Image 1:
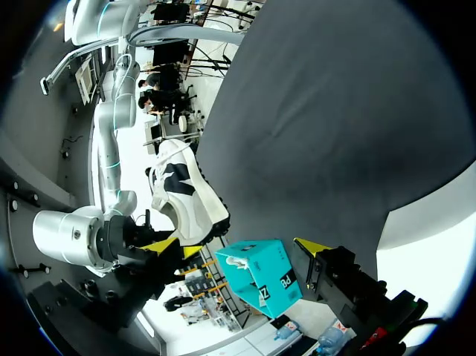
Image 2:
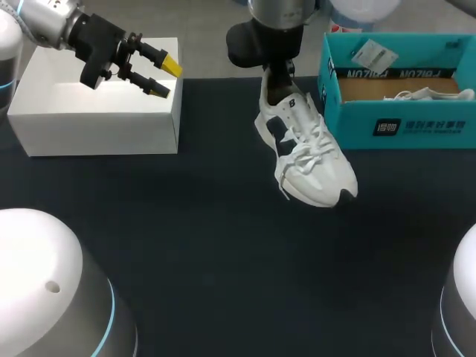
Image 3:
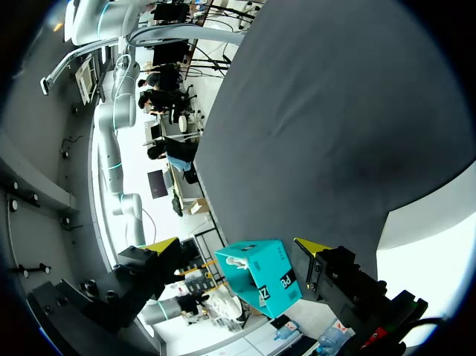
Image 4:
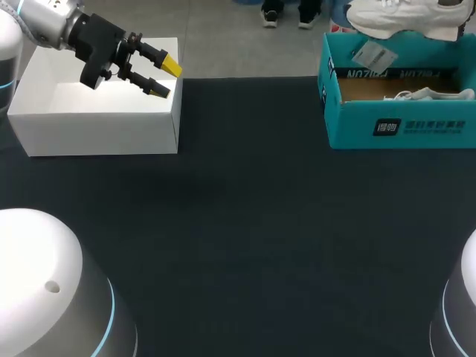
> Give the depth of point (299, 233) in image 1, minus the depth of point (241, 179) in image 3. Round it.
-22 centimetres
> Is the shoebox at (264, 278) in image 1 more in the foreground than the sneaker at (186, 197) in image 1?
no
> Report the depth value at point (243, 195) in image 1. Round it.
68 centimetres
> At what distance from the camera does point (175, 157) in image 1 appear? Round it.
32 centimetres
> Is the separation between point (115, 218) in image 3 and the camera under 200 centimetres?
no
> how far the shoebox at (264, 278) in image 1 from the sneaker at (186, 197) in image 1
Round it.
39 centimetres
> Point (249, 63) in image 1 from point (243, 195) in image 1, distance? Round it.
53 centimetres
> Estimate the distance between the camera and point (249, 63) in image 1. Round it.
42 centimetres
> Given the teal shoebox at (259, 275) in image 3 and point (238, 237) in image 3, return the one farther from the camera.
point (238, 237) in image 3
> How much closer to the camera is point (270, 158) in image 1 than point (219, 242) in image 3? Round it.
287 centimetres
